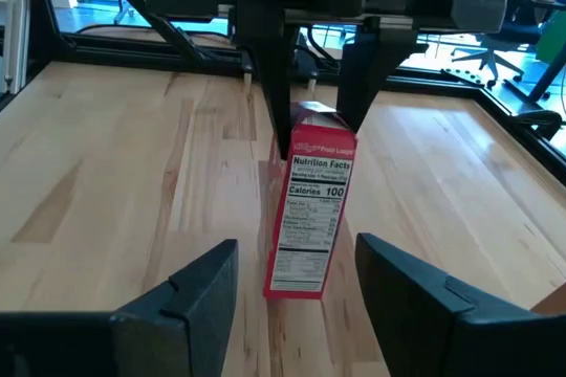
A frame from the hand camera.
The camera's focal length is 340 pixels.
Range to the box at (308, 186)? Around 20.3 centimetres.
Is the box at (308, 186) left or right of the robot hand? Right, as far as I can tell.
